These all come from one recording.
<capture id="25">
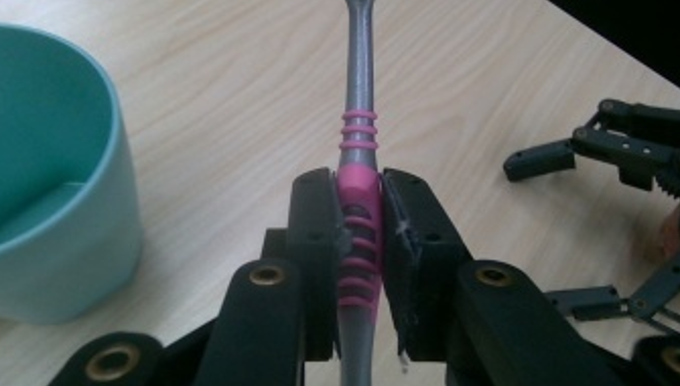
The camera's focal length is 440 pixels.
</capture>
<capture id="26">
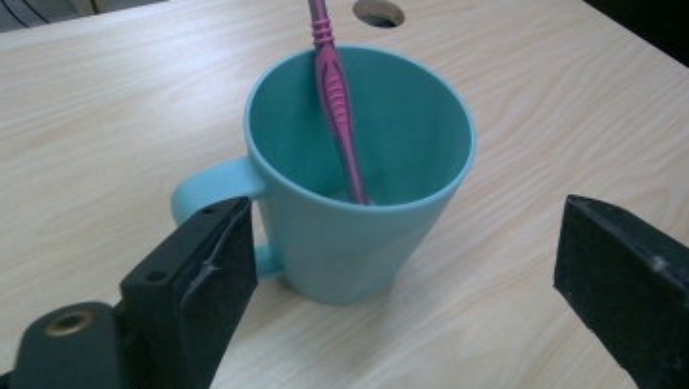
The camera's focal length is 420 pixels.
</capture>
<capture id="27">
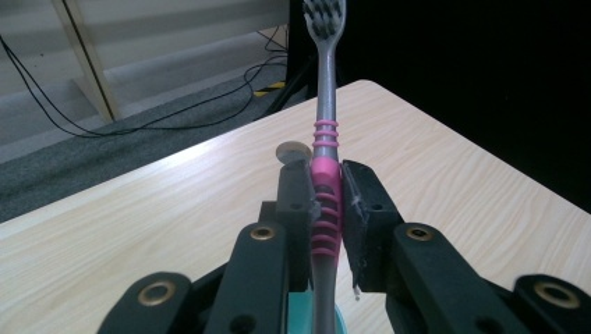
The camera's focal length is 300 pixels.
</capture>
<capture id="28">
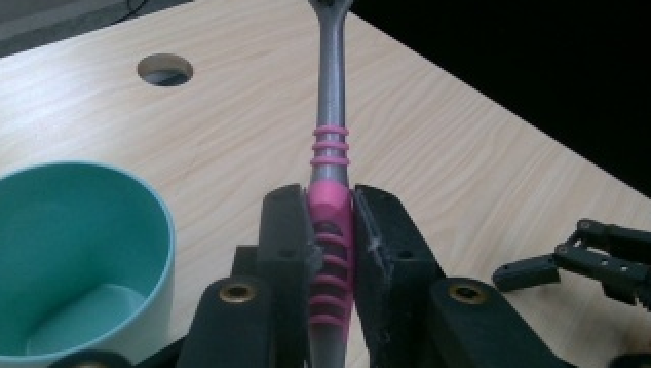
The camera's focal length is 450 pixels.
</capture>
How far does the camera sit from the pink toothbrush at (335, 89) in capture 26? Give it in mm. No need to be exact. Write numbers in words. one hundred seventy-six millimetres
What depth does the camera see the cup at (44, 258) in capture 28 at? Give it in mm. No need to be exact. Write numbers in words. two hundred four millimetres
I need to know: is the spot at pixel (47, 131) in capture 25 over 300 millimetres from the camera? no
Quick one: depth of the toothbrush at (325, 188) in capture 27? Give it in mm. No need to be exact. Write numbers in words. eighty-eight millimetres
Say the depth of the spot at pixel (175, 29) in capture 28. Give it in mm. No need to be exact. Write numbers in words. four hundred thirty-nine millimetres
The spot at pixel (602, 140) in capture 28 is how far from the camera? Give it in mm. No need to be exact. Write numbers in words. seven hundred sixty-seven millimetres
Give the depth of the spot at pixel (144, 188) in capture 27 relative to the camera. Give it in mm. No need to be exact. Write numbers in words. three hundred forty-five millimetres
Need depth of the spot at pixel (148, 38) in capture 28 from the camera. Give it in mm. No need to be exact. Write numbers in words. four hundred twenty millimetres
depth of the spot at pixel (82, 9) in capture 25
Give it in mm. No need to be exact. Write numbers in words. two hundred seventy-seven millimetres
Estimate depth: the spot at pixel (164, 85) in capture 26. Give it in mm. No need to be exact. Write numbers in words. two hundred ninety-five millimetres
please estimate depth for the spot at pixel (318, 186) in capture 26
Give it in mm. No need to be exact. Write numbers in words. two hundred thirty-eight millimetres
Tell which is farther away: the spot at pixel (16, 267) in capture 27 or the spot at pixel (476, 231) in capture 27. the spot at pixel (476, 231) in capture 27
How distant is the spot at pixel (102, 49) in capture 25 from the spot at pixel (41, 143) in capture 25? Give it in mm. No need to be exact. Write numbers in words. one hundred seven millimetres
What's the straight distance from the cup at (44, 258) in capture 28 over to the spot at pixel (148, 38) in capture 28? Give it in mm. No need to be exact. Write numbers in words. two hundred eighty-two millimetres
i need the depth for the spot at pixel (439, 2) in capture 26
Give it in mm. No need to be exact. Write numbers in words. four hundred fifteen millimetres
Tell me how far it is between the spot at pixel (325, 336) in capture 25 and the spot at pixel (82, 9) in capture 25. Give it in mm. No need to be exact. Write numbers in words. three hundred millimetres
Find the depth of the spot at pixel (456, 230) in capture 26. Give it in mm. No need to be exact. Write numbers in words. two hundred fifty-four millimetres
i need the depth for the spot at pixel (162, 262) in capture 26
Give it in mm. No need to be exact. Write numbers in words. sixty-eight millimetres
